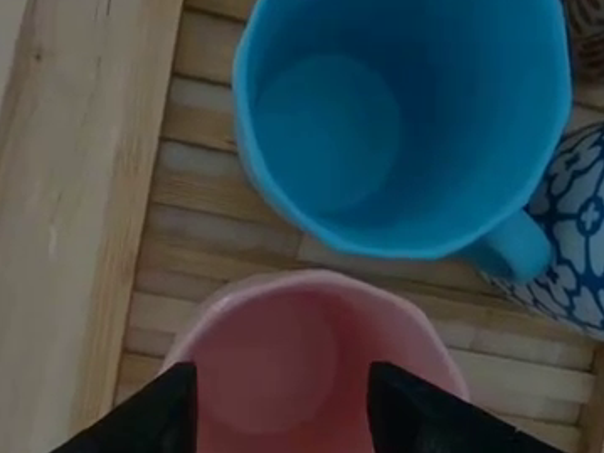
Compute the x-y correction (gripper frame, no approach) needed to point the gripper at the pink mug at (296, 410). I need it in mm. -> right: 12 mm, down: 64 mm
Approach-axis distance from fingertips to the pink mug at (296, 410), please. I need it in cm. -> 9.6 cm
